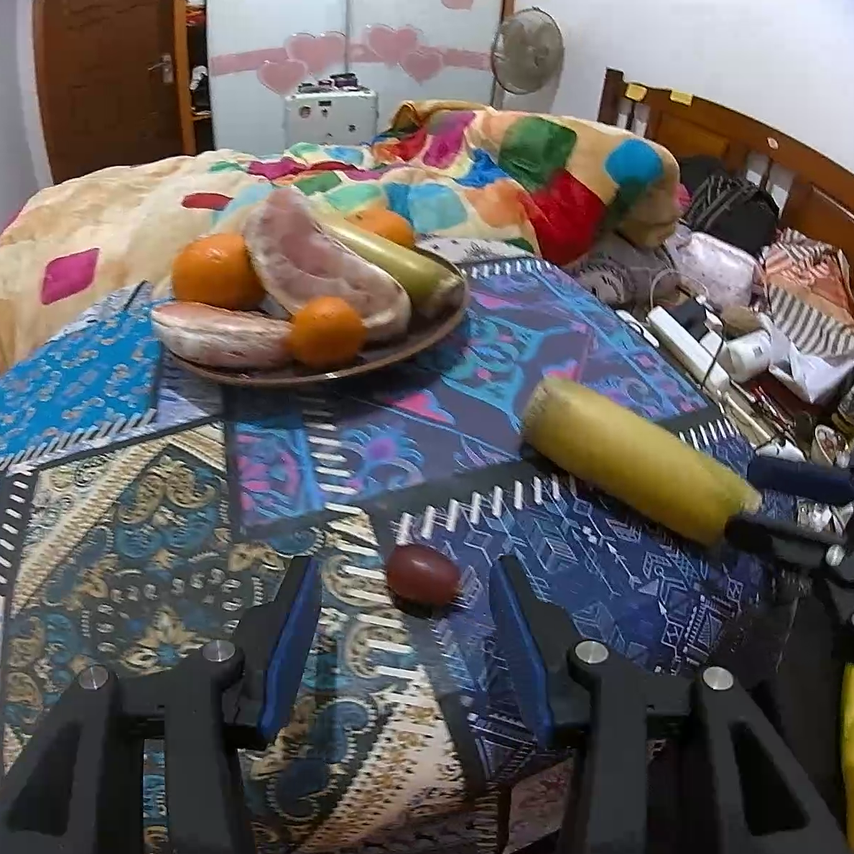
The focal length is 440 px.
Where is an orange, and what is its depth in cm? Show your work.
Position in the image: (327, 334)
Edges: (290, 332), (365, 332)
Size in the image = 365 - 290 = 75 px
Real size ≈ 3.6 cm
Distance from the camera = focal length × real size / size in the image = 440 × 3.6 / 75 = 21.1 cm
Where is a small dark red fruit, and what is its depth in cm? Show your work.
Position in the image: (419, 574)
Edges: (386, 566), (459, 583)
Size in the image = √((459 - 386)² + (583 - 566)²) = 75 px
Real size ≈ 2.5 cm
Distance from the camera = focal length × real size / size in the image = 440 × 2.5 / 75 = 14.7 cm
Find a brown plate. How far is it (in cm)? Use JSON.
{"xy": [424, 334], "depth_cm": 23.3}
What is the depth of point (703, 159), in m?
0.838
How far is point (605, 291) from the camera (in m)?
0.647
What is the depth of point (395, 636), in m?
0.140
